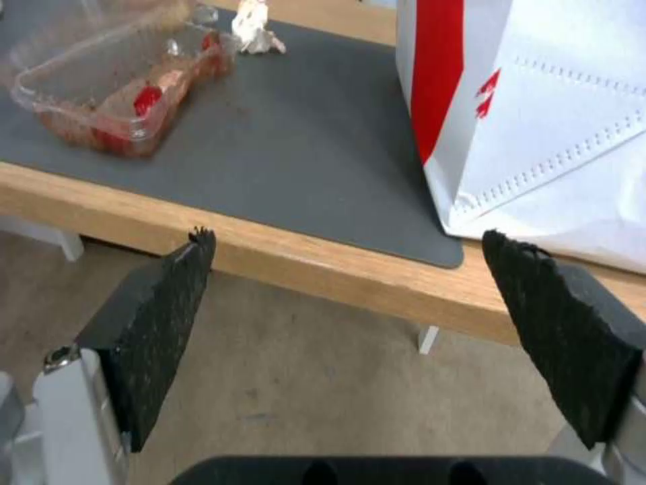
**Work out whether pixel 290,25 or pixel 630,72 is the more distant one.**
pixel 290,25

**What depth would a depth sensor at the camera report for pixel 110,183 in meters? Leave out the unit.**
0.239

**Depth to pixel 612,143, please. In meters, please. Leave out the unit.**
0.202

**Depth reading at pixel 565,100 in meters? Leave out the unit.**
0.196

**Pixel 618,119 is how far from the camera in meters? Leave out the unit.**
0.196

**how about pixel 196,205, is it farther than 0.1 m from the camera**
Yes

